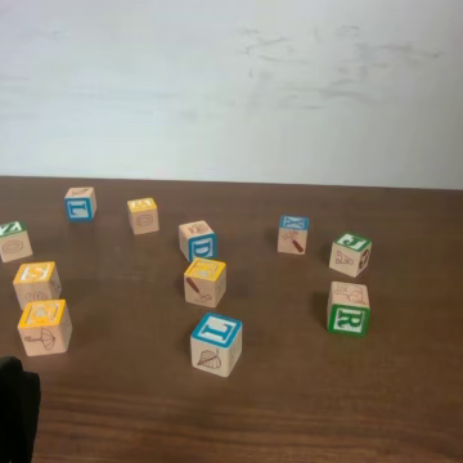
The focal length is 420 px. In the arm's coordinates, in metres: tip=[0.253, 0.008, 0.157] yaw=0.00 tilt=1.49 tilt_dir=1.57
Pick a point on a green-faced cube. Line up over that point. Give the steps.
Green-faced cube: pixel (347, 309)
Going straight down, the gripper lands: below the image
Offset right in the image ≈ 0.092 m
Offset up in the image ≈ 0.201 m
Image right, in the arm's axes = (cos(yaw), sin(yaw)) = (cos(0.00), sin(0.00)) = (1.000, 0.000)
Image up, in the arm's axes = (-sin(yaw), cos(yaw)) = (0.000, 1.000)
Move = offset right · image right + offset up · image up = 0.092 · (1.000, 0.000) + 0.201 · (0.000, 1.000) = (0.092, 0.201) m
Goal = tip + move = (0.253, 0.008) + (0.092, 0.201) = (0.345, 0.209) m
Distance to move = √(0.092² + 0.201²) = 0.221 m
Lined up before the move (within 0.02 m)? 0.221 ≥ 0.02, so no
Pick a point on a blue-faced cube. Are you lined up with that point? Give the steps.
Blue-faced cube: pixel (216, 344)
Going straight down, the gripper lands: below the image
Offset right in the image ≈ -0.013 m
Offset up in the image ≈ 0.155 m
Image right, in the arm's axes = (cos(yaw), sin(yaw)) = (cos(0.00), sin(0.00)) = (1.000, 0.000)
Image up, in the arm's axes = (-sin(yaw), cos(yaw)) = (0.000, 1.000)
Move = offset right · image right + offset up · image up = -0.013 · (1.000, 0.000) + 0.155 · (0.000, 1.000) = (-0.013, 0.155) m
Goal = tip + move = (0.253, 0.008) + (-0.013, 0.155) = (0.240, 0.163) m
Distance to move = √((-0.013)² + 0.155²) = 0.156 m
Lined up (within 0.02 m)? 0.156 ≥ 0.02, so no
